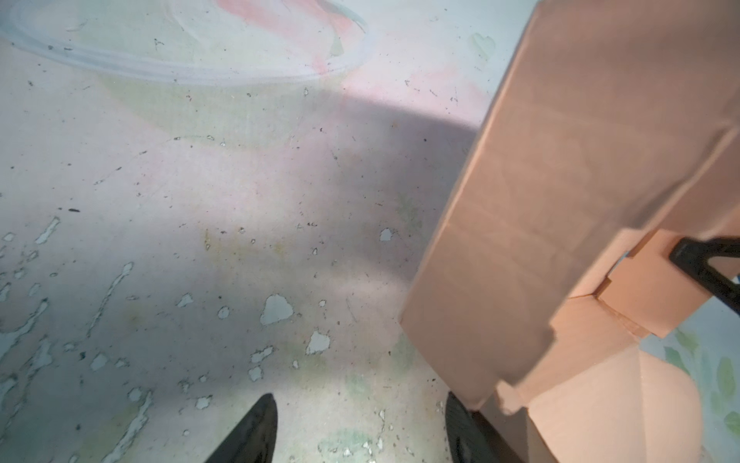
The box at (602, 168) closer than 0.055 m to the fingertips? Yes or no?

no

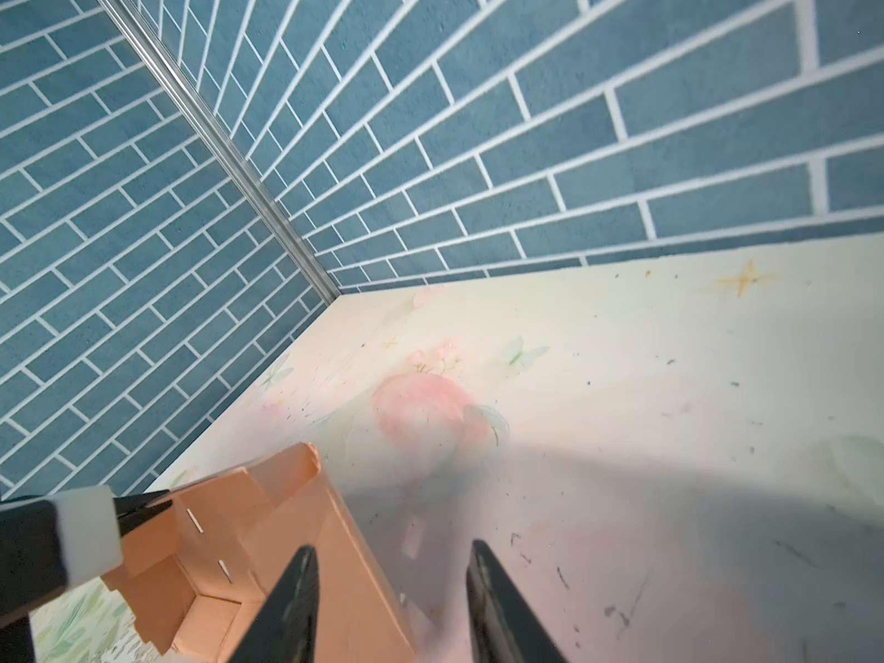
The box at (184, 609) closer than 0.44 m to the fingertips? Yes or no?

yes

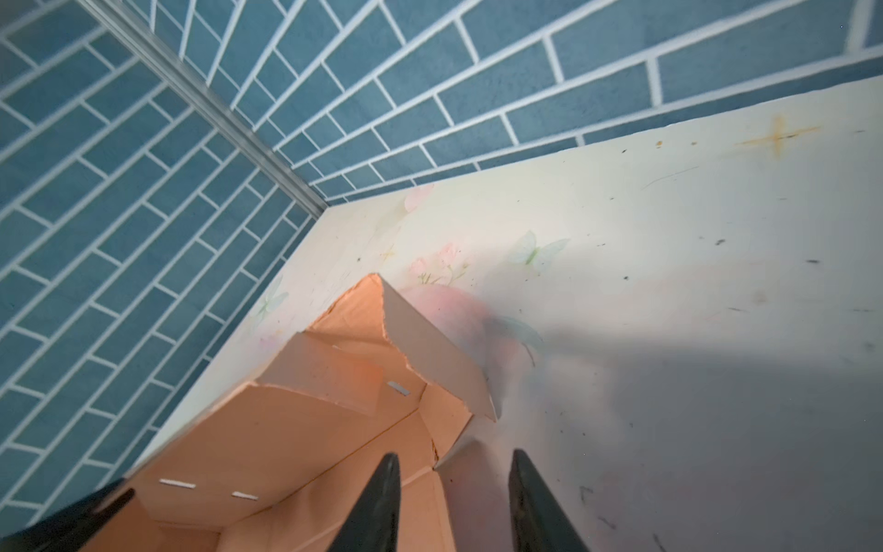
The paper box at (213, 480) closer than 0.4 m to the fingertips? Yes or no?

yes

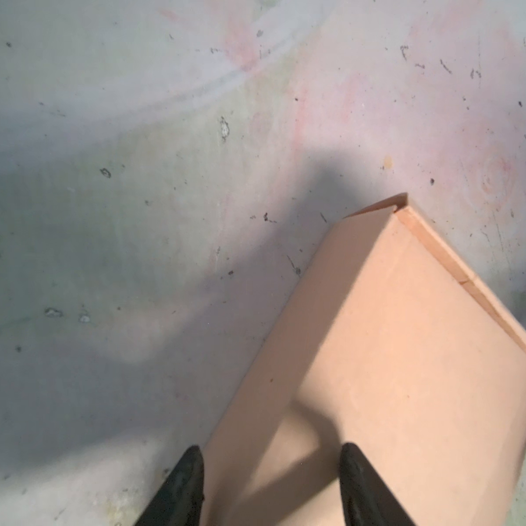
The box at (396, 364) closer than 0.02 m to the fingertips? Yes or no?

no

